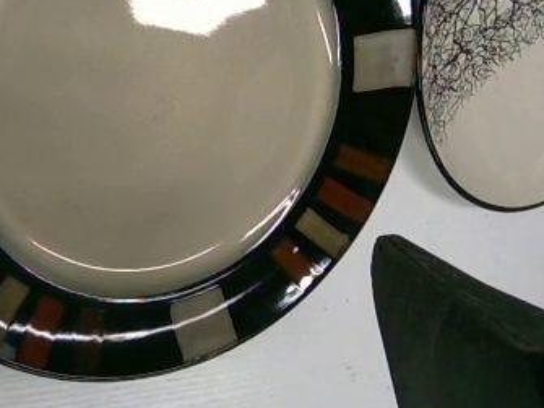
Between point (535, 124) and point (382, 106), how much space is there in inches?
5.05

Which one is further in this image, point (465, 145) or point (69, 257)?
point (465, 145)

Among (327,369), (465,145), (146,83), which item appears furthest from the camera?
(327,369)

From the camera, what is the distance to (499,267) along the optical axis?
1.373 ft

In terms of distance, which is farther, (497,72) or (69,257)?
(497,72)

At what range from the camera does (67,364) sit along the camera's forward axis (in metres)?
0.241

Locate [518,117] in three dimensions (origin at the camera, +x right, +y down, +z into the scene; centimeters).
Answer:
(13.3, -4.7, 35.8)

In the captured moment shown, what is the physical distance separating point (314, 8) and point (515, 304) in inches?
7.09

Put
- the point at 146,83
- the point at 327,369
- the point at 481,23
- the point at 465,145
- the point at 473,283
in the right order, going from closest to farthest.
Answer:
the point at 473,283
the point at 146,83
the point at 481,23
the point at 465,145
the point at 327,369

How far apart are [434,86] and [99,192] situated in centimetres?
16.2

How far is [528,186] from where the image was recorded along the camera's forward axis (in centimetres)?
37.2

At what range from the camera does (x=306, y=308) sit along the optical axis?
0.337 meters

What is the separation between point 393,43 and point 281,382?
0.612ft

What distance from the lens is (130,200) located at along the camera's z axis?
0.808 feet

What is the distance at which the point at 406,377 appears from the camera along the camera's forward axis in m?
0.130

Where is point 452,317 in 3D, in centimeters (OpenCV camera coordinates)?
(2.9, 1.8, 10.7)

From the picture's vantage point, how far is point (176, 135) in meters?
0.247

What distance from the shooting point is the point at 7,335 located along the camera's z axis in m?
0.224

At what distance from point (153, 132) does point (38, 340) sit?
0.294 feet

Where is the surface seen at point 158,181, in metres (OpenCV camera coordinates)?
(-0.046, -0.009, 0.250)

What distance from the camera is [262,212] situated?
282mm

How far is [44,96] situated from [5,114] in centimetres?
1.5
